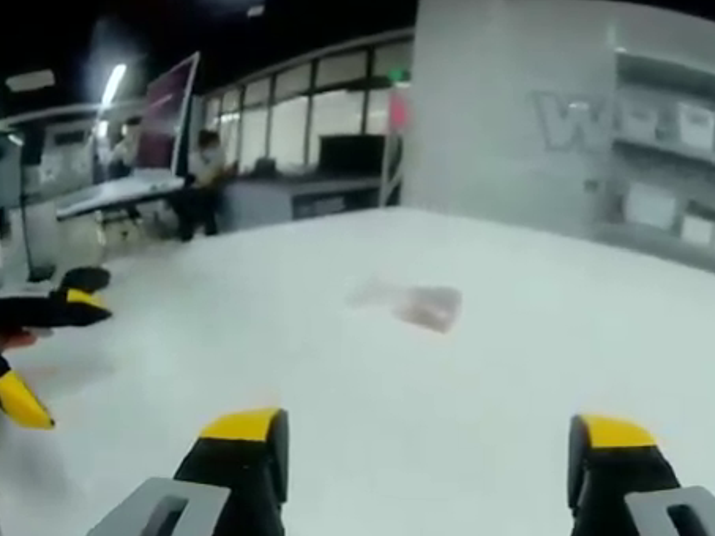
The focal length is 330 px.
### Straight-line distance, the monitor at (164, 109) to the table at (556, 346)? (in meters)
0.829 m.

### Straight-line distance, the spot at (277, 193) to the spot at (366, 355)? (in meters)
2.140 m.

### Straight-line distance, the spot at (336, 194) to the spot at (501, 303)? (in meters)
2.230 m.

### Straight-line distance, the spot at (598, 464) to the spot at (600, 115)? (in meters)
2.564 m.

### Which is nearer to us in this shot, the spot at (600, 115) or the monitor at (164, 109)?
The monitor at (164, 109).

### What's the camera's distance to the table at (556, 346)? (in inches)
12.1 in.

